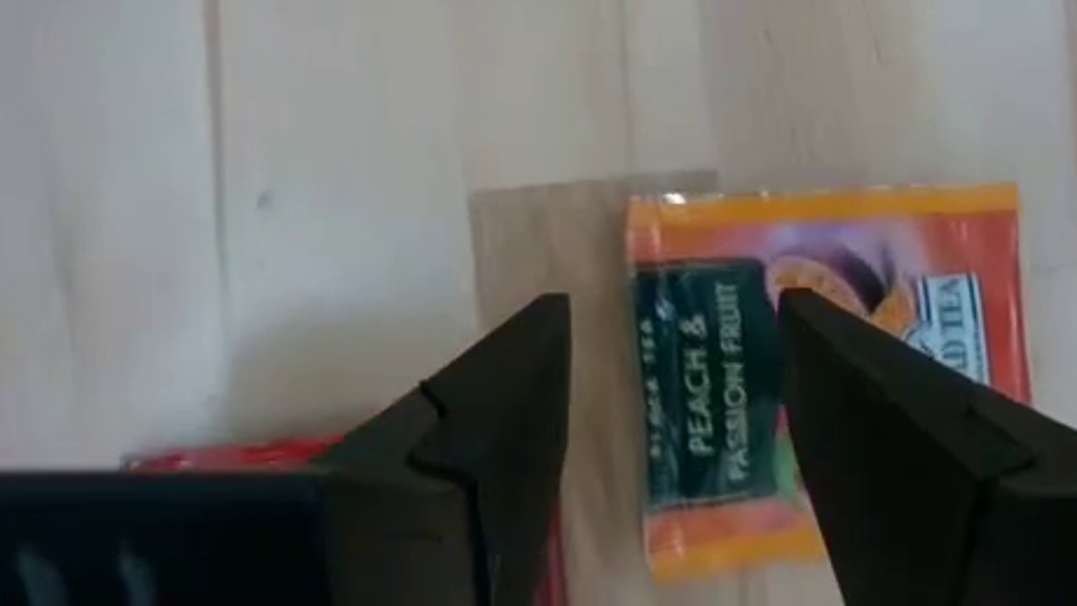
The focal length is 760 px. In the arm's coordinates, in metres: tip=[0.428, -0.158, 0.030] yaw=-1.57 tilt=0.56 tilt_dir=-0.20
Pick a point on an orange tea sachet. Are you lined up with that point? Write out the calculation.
Orange tea sachet: at (710, 382)
Spot straight below the gripper: (650, 333)
Gap right in the picture: about 0.011 m
Gap up in the picture: about -0.009 m
Picture right, in the arm's axes = (cos(yaw), sin(yaw)) = (cos(-1.57), sin(-1.57)) = (0.001, -1.000)
Picture up, in the arm's axes = (-sin(yaw), cos(yaw)) = (1.000, 0.001)
Move = gap right * picture right + gap up * picture up = 0.011 * (0.001, -1.000) + (-0.009) * (1.000, 0.001) = (-0.009, -0.011) m
New position = tip + move = (0.428, -0.158) + (-0.009, -0.011) = (0.419, -0.169) m
Distance to move = sqrt((-0.009)^2 + (-0.011)^2) = 0.014 m
Lined up (within 0.02 m)? 0.014 < 0.02, so yes
